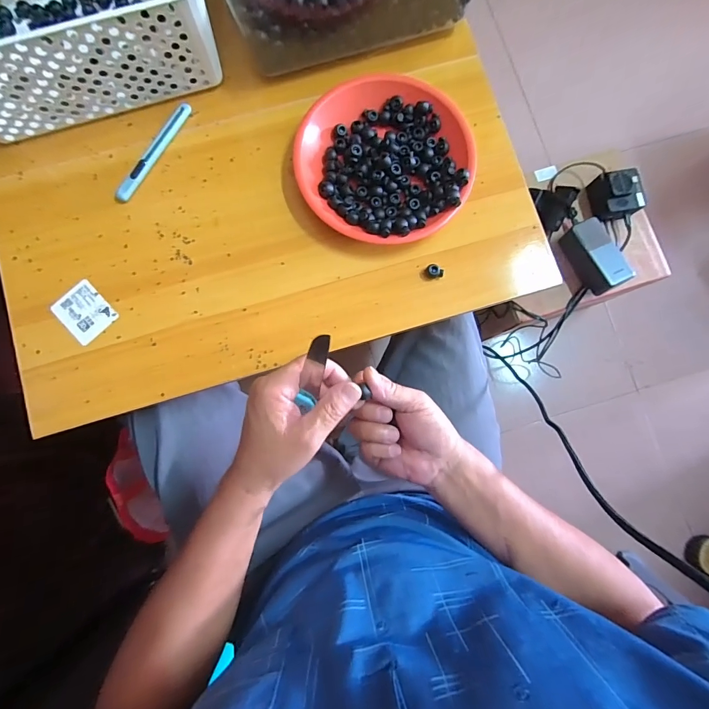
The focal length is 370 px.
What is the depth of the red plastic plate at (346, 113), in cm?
42.1
